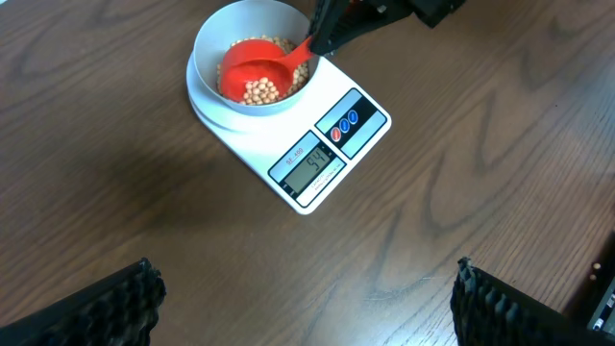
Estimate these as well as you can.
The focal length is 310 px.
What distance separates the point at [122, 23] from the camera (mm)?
393
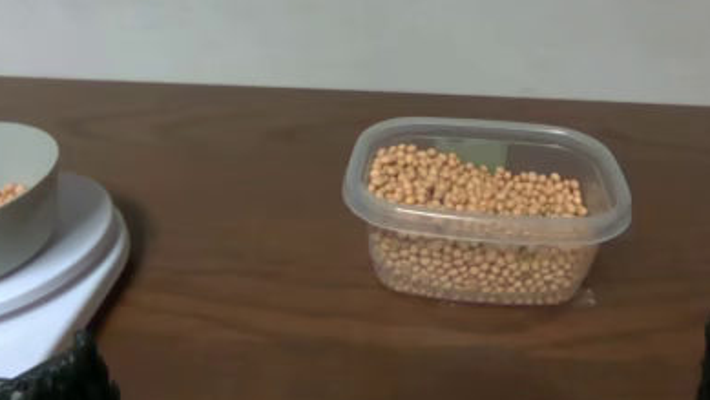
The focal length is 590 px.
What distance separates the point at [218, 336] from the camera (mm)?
339
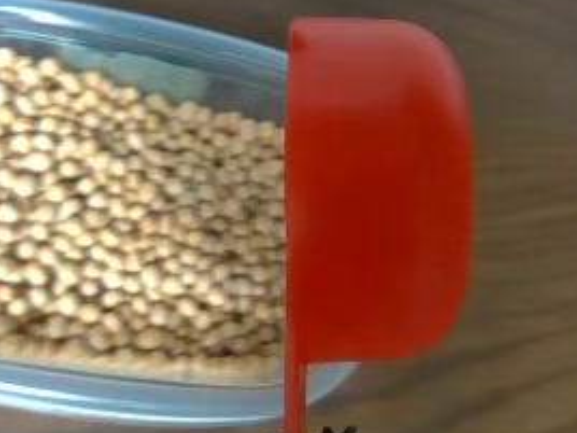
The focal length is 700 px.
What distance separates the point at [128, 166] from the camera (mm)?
234
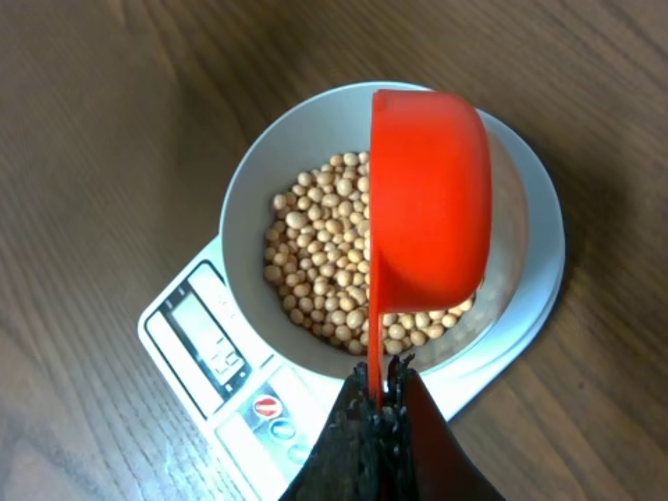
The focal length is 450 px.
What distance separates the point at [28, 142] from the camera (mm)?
342
